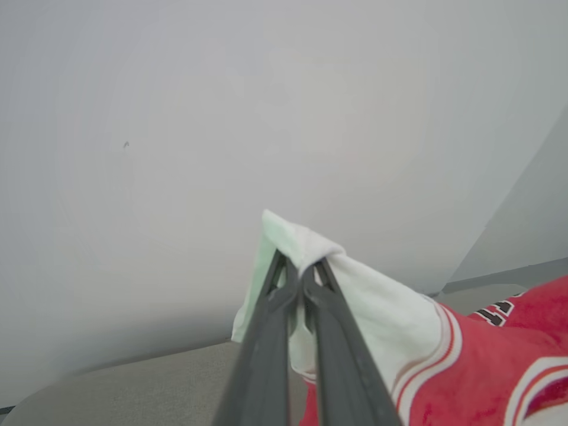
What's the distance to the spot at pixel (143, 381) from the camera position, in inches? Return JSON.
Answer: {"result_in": 17.9}
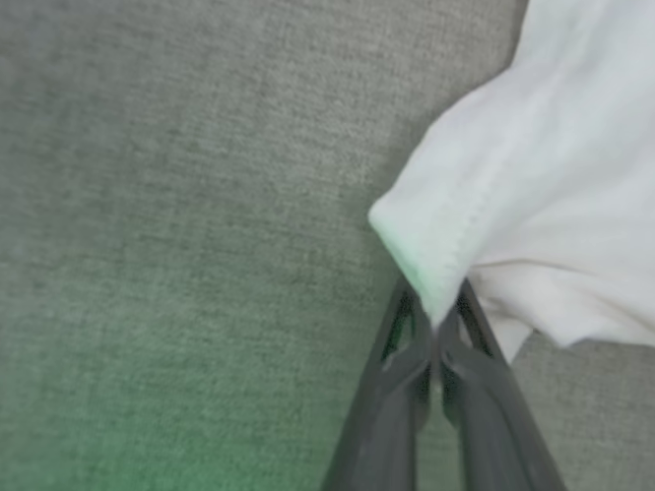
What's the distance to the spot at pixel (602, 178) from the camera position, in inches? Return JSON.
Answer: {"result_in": 3.7}
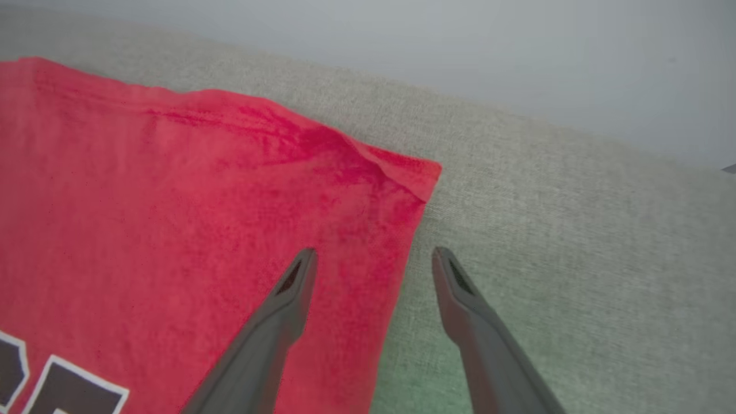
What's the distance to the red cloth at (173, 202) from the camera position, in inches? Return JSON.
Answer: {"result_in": 6.2}
